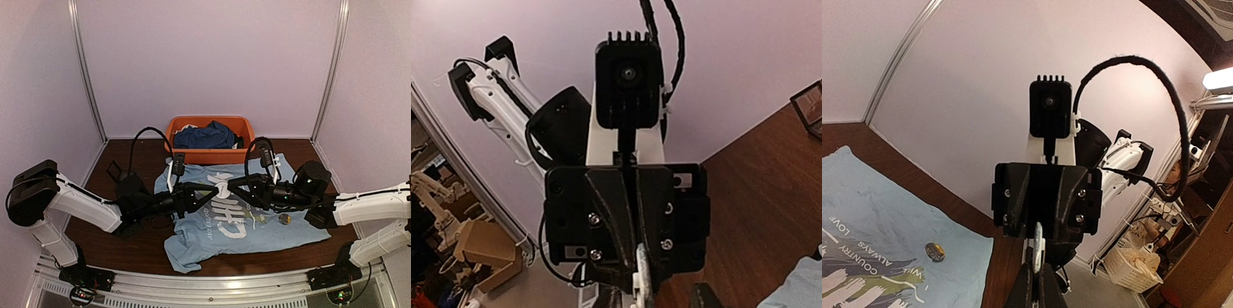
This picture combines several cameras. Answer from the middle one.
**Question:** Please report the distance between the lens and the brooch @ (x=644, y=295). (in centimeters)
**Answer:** 11.1 centimeters or so.

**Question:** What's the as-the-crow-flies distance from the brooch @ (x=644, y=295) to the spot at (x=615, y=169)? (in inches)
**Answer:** It comes to 3.4 inches.

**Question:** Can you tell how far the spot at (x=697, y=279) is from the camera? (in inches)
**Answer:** It's roughly 17.6 inches from the lens.

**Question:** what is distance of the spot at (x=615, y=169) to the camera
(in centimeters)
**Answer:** Somewhere near 18.7 centimeters.

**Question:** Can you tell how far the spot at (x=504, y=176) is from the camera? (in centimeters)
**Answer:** I'd say 78.1 centimeters.

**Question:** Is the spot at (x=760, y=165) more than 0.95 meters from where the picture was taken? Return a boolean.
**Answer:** false

